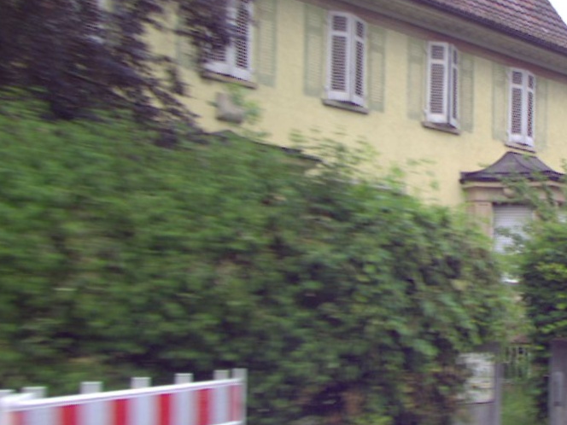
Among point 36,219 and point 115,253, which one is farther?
point 115,253

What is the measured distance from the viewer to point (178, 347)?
592 centimetres

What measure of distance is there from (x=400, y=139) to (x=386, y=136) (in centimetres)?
38

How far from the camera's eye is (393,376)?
6791 mm

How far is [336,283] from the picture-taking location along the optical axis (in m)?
6.59

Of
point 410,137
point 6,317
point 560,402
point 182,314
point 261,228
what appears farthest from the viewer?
point 410,137

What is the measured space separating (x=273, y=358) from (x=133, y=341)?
107cm

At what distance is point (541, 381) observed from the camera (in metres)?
9.57

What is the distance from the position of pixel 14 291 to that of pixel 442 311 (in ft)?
10.5

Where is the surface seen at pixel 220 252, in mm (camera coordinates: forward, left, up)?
(6041, 418, -272)

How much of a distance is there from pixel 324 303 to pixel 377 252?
0.62 metres

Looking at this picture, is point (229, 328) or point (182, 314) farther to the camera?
point (229, 328)

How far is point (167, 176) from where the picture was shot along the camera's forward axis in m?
5.88

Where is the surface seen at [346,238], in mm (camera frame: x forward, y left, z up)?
(6714, -502, -200)

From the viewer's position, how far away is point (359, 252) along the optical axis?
670cm

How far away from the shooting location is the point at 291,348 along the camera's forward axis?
6363mm

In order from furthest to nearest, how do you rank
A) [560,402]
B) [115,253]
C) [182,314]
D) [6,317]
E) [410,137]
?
[410,137], [560,402], [115,253], [182,314], [6,317]

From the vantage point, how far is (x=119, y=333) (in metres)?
5.64

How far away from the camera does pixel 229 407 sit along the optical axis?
593 centimetres

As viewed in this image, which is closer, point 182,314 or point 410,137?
point 182,314

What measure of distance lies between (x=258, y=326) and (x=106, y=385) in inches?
45.4

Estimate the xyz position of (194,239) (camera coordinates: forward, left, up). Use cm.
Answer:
(587, 58, -18)

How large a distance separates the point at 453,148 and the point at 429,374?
11.3m
